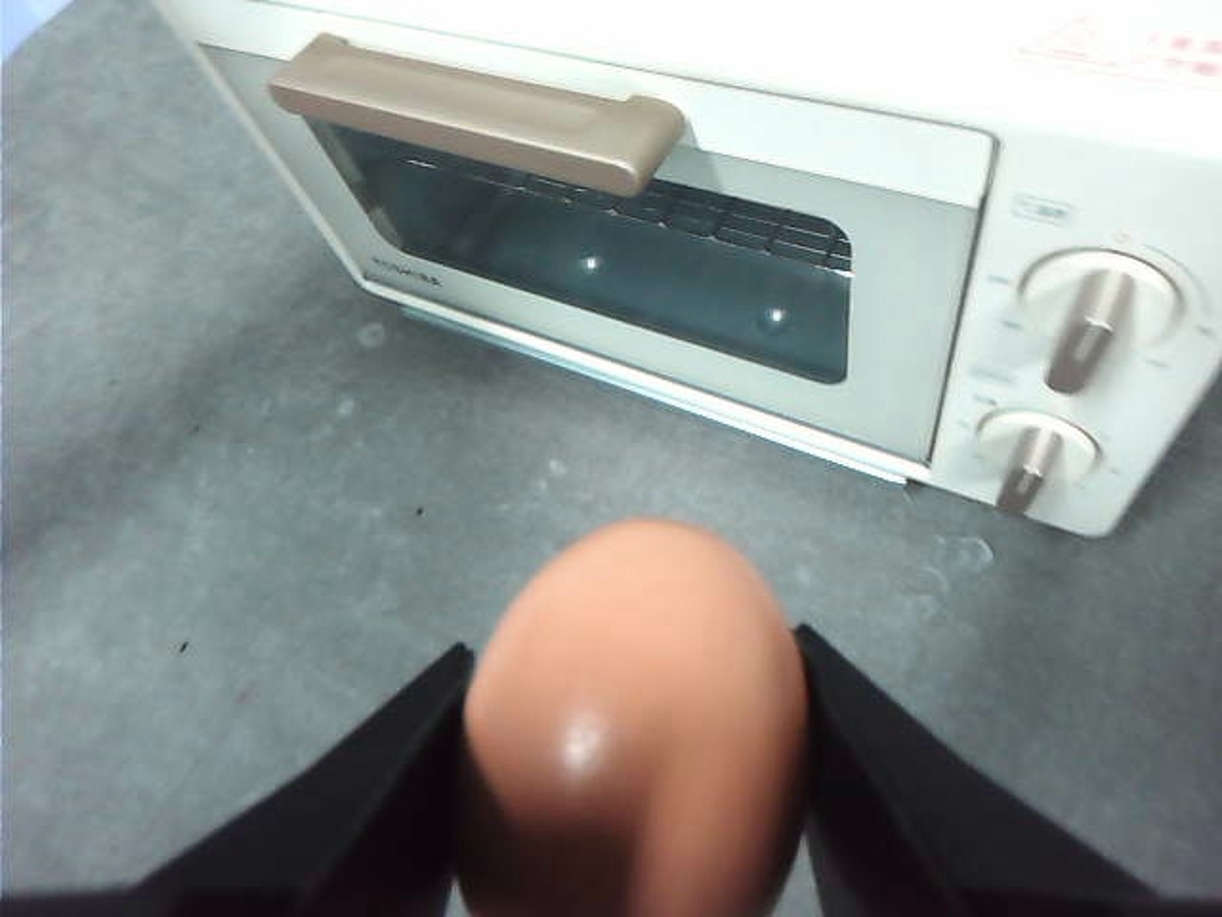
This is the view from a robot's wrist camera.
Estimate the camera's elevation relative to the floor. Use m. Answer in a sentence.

It's 0.345 meters up.

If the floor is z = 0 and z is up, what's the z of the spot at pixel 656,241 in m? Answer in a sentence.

It's 0.022 meters up.

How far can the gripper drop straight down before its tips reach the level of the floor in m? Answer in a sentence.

The tips are 0.225 meters up.

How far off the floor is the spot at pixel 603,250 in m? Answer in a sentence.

It's 0.021 meters up.

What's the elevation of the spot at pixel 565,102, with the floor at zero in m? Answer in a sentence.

Its height is 0.189 meters.

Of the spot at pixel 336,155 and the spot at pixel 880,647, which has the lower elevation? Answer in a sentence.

It's the spot at pixel 880,647.

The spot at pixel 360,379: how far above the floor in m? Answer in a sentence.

Its height is 0.000 meters.

